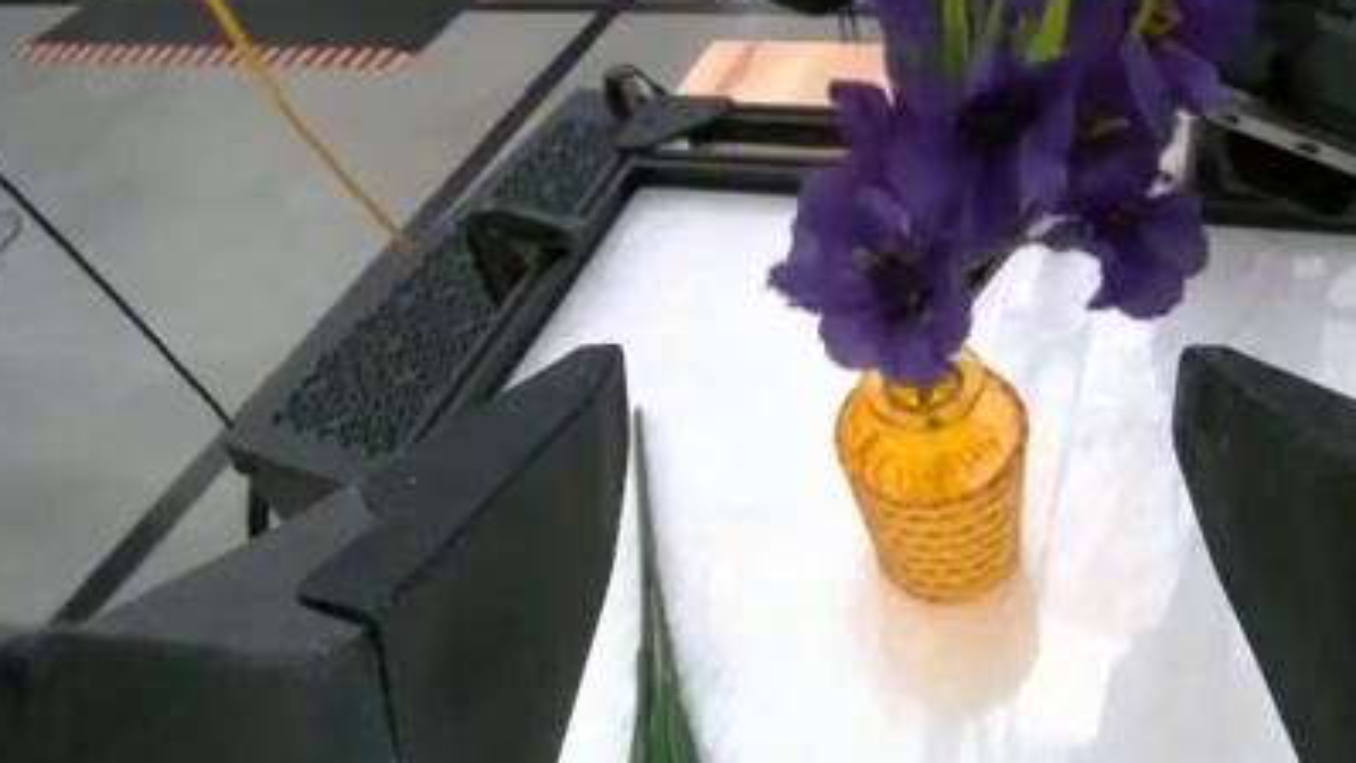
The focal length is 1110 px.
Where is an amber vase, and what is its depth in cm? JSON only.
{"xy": [928, 437], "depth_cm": 39.8}
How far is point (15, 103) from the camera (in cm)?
319.4
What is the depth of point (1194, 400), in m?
0.104
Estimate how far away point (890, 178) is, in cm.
19.6
